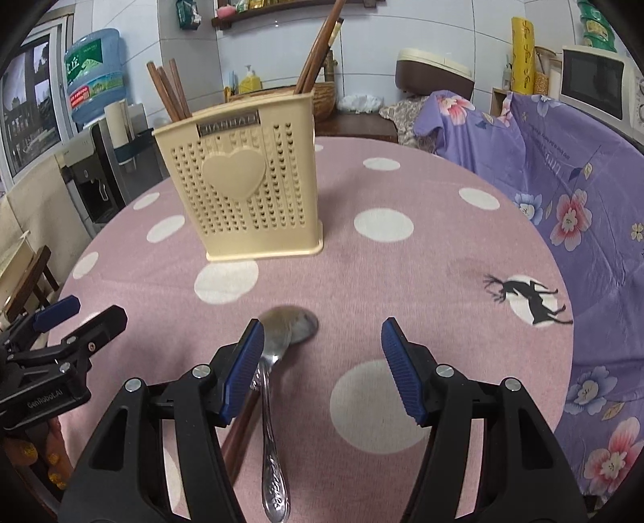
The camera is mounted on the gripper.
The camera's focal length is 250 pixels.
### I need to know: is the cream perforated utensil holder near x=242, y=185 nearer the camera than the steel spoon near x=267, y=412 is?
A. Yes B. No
B

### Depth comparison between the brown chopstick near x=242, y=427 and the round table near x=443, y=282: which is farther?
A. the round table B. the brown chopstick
A

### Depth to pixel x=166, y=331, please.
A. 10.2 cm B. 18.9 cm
B

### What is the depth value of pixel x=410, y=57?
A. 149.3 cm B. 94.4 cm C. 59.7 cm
C

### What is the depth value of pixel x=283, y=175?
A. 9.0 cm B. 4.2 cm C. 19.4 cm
C

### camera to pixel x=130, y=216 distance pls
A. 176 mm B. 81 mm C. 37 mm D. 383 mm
D

